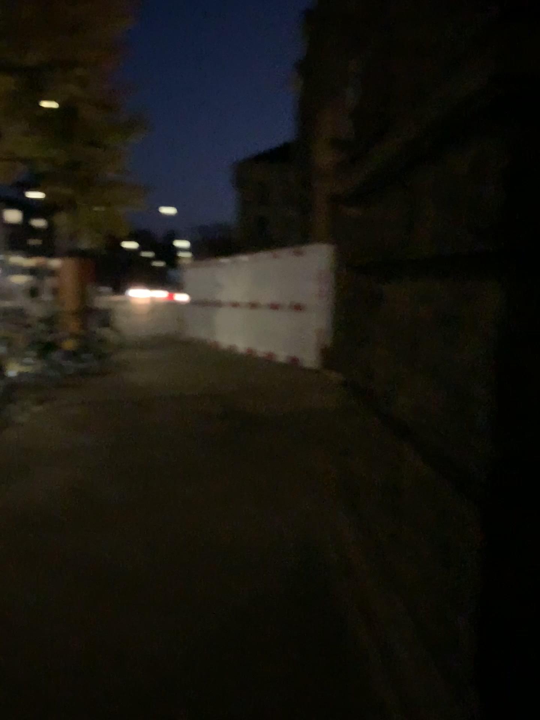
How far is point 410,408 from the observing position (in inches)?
74.9

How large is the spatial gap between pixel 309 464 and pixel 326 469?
0.23 metres

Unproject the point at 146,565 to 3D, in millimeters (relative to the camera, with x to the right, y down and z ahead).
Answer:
(-594, 1033, 2945)

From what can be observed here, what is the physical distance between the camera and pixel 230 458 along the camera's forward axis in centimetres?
488

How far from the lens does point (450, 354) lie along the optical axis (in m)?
1.56

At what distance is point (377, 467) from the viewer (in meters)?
2.38

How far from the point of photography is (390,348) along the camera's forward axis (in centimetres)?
216

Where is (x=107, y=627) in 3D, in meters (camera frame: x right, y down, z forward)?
(-0.64, 1.09, 2.40)

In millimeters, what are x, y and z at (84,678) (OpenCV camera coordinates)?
(-634, 1120, 2090)

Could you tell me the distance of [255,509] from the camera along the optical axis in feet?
12.2

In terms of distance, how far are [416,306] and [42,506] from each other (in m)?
2.87

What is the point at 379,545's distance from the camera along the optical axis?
2332 millimetres

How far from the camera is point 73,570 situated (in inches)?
114

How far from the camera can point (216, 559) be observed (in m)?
3.01
